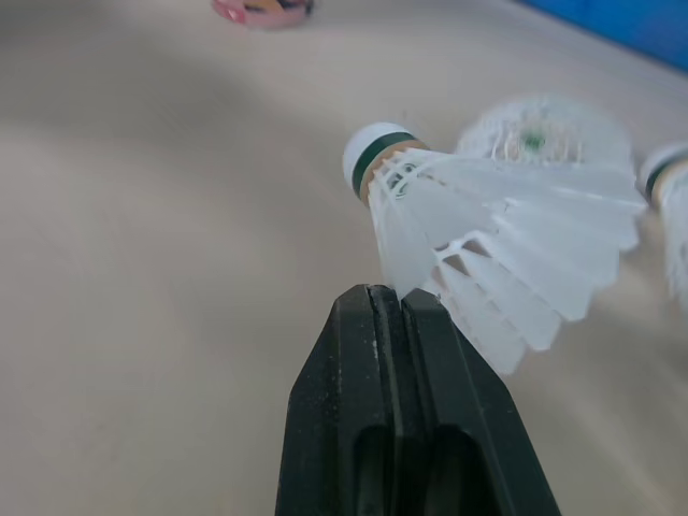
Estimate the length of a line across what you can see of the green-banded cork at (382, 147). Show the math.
True size ≈ 2.5 cm
Endpoints: (347, 182), (404, 128)
Size in pixels = √((404 − 347)² + (182 − 128)²) = 79 px
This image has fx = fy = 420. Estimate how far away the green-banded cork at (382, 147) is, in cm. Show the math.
Distance from the camera = focal length × true size ÷ size in pixels = 420 × 2.5 ÷ 79 = 13.3 cm
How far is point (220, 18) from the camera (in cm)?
27.9
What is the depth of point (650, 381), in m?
0.142
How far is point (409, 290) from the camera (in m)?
0.090
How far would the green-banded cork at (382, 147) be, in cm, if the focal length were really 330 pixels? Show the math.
Distance from the camera = focal length × true size ÷ size in pixels = 330 × 2.5 ÷ 79 = 10.4 cm
